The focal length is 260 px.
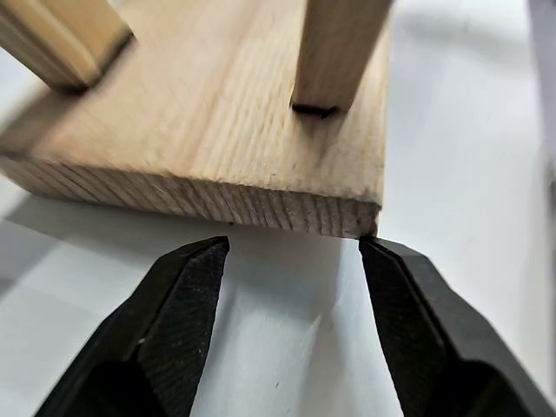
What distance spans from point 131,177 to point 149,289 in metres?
0.06

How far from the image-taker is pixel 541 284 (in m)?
0.12

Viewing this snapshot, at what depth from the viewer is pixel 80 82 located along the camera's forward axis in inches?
4.66

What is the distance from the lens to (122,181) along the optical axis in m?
0.11

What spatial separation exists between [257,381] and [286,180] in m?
0.08

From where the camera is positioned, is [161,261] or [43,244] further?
[43,244]

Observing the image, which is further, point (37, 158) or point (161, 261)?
point (37, 158)

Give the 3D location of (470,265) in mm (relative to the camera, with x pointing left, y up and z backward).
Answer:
(-87, -19, -124)

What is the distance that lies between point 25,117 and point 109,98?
0.137 feet

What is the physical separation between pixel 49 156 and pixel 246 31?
0.360 ft

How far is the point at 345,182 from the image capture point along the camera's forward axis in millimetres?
87

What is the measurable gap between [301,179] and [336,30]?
4.1 cm

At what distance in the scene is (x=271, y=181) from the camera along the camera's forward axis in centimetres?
9.0

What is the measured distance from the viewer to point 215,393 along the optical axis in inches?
4.00

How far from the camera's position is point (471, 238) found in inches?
5.13

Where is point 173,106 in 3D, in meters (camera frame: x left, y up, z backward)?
(0.046, 0.049, -0.109)

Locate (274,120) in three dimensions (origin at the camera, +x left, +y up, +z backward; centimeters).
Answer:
(0.4, 3.9, -9.9)

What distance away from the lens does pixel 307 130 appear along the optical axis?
96 millimetres

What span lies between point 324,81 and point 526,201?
13.9 cm

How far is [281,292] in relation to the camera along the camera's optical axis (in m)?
0.12

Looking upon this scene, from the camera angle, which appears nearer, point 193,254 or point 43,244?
point 193,254
